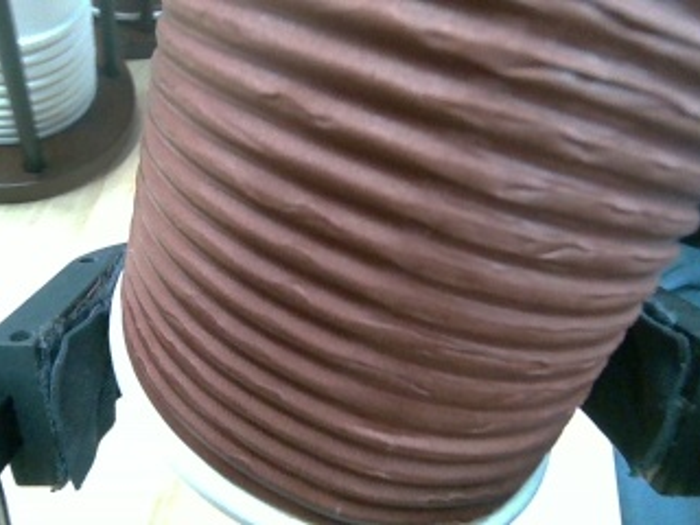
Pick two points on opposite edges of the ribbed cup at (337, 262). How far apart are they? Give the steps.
Real size ≈ 6.7 cm
Endpoints: (127, 262), (666, 262)
Size in pixels = 666 - 127 = 539 px
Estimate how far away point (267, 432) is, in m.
0.06
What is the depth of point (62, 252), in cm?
18.6
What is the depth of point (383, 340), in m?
0.05
